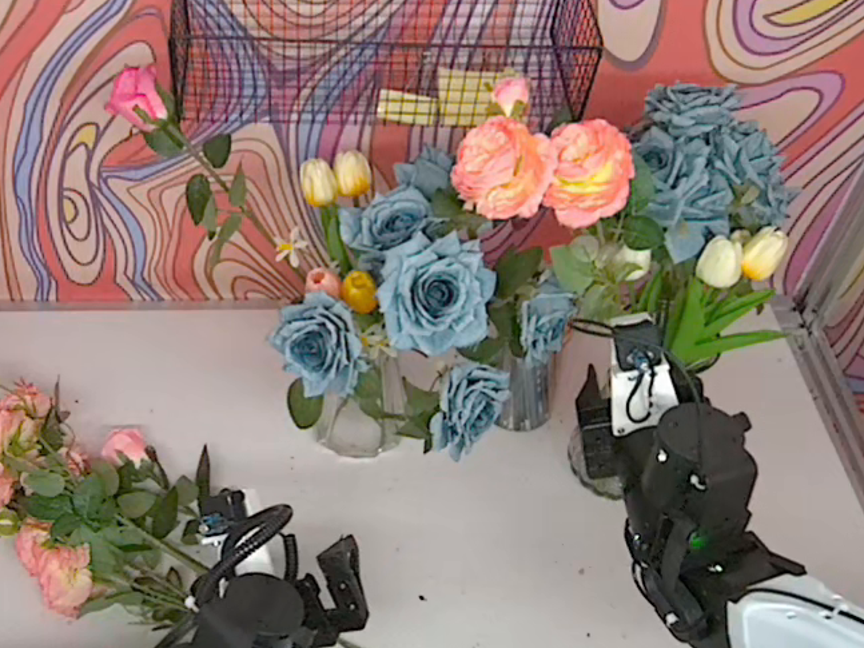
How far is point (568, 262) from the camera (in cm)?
79.0
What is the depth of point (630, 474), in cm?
74.7
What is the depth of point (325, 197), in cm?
91.9
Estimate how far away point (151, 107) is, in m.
0.840
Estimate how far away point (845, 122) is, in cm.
107.9
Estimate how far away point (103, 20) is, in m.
0.984
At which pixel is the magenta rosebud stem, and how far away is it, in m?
(136, 91), 0.834 m
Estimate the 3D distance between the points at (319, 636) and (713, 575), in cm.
29.8
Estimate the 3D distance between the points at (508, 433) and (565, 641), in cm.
25.9
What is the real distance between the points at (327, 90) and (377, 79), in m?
0.055
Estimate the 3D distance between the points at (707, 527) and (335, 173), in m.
0.468
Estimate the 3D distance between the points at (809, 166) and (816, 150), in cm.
2.1
